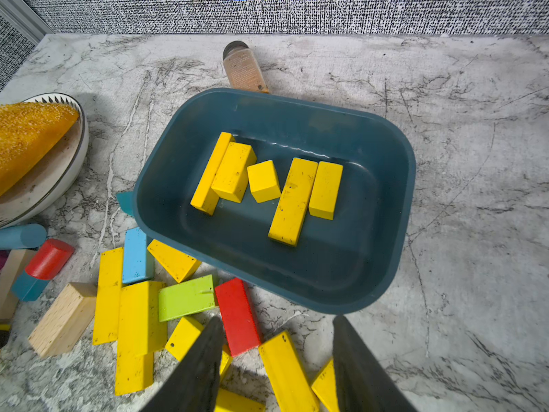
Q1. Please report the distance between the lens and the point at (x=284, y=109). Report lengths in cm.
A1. 23.7

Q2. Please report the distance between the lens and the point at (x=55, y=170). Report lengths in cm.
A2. 35.0

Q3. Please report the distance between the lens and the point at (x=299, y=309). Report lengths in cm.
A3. 22.8

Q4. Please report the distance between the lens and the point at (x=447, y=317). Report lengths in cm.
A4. 20.1

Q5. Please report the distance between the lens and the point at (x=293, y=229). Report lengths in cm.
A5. 23.4

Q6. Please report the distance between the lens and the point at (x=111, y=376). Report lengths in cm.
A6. 24.1

